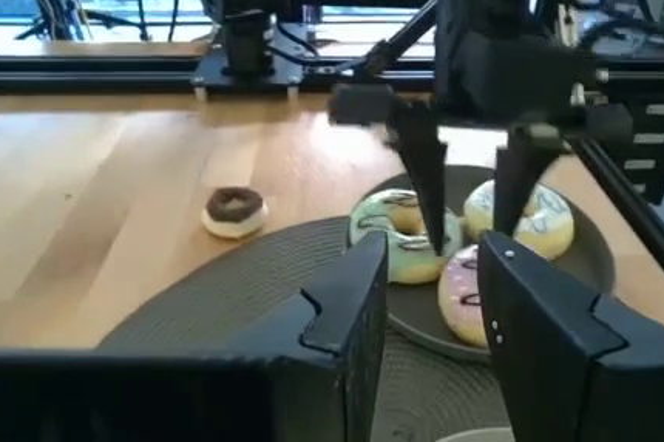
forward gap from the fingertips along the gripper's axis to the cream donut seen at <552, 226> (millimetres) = 243
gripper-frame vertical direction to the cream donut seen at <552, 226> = down
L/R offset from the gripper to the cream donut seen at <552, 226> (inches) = 4 right
